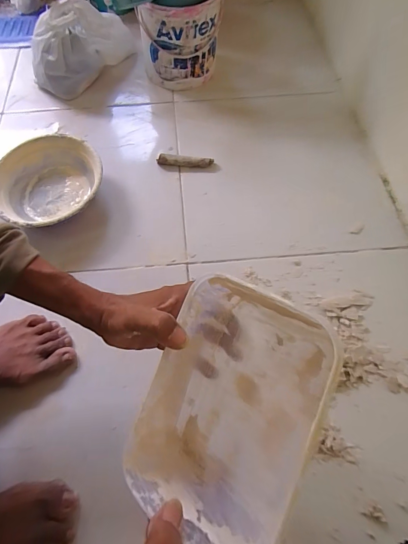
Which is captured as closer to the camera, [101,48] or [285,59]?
[101,48]

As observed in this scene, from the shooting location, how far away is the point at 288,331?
0.35 metres

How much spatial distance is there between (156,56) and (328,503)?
816 millimetres

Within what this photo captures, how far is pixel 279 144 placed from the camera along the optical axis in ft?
2.26

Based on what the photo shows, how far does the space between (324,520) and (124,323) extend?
1.219ft

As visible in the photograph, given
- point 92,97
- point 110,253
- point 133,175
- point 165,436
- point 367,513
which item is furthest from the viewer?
point 92,97

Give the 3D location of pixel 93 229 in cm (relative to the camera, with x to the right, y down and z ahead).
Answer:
(-20.7, -8.5, 58.8)

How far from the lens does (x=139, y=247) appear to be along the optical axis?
57.9cm

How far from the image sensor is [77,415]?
49.7cm

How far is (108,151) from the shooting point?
647mm

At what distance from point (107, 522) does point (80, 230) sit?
415 millimetres

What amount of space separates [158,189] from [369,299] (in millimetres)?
417

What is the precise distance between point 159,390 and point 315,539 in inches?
12.07

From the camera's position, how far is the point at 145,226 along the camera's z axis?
59.4 centimetres

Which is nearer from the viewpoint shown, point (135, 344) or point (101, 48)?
point (135, 344)

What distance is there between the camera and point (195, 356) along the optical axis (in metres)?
0.37

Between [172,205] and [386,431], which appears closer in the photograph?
[386,431]

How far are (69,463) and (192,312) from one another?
0.32m

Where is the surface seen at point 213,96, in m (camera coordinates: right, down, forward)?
(0.022, -0.421, 0.711)

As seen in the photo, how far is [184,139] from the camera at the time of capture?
2.175 ft

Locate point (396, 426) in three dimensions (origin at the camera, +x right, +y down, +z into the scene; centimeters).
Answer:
(26.2, 20.1, 52.0)

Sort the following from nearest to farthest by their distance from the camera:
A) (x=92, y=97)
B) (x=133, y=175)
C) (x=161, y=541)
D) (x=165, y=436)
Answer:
(x=161, y=541)
(x=165, y=436)
(x=133, y=175)
(x=92, y=97)

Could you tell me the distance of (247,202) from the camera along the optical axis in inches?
24.56
